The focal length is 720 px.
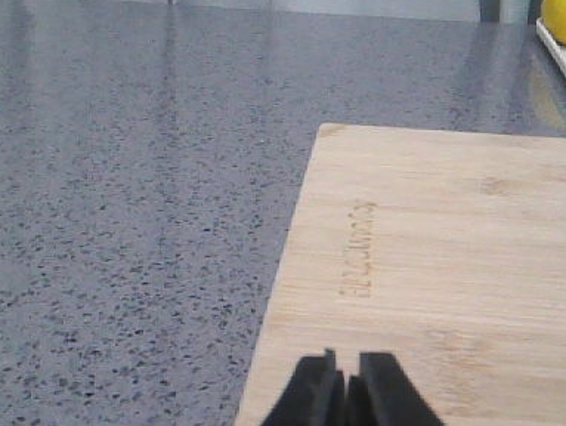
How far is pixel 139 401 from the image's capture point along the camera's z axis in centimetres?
20.7

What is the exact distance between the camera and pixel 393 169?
31.5cm

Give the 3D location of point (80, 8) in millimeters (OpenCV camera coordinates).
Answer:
(-172, -175, 648)

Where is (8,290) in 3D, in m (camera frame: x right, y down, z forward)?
(-0.094, 0.027, 0.259)

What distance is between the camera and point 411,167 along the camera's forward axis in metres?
0.317

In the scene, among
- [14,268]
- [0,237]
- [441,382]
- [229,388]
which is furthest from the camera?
[0,237]

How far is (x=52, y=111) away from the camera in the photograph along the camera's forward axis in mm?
421

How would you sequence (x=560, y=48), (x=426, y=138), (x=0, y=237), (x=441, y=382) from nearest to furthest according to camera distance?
(x=441, y=382), (x=0, y=237), (x=426, y=138), (x=560, y=48)

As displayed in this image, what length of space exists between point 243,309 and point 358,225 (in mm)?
54

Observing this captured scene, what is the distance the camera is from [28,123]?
404mm

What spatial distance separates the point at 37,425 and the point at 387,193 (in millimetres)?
157

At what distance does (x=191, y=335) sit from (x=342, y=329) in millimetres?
52

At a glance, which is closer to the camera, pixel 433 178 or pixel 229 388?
pixel 229 388

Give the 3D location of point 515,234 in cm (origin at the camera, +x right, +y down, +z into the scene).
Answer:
(8.6, 0.8, 26.3)

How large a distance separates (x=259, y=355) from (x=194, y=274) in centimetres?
7.2

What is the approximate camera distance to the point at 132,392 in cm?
21.1

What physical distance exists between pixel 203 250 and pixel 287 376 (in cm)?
9.9

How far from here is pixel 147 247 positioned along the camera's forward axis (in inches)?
11.20

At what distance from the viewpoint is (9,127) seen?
0.397 meters

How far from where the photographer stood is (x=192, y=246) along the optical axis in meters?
0.286

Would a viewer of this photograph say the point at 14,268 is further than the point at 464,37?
No

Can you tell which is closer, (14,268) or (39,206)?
(14,268)
